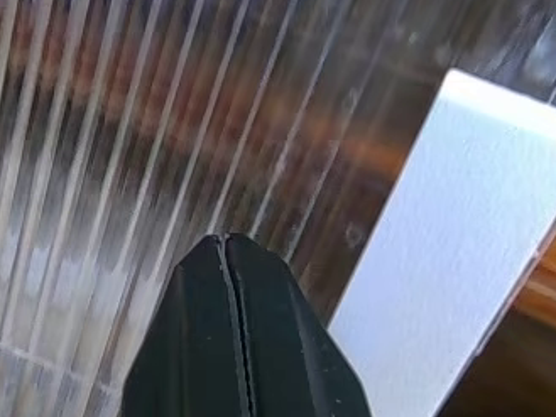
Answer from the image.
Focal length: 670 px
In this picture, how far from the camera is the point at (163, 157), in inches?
It's 5.5 in away.
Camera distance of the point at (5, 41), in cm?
It's roughly 14.3 cm from the lens.
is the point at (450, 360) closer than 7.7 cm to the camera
no
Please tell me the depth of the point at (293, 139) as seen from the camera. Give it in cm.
Depth: 12.7 cm.
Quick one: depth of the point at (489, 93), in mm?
Roughly 98 mm from the viewpoint.
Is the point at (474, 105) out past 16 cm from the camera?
no
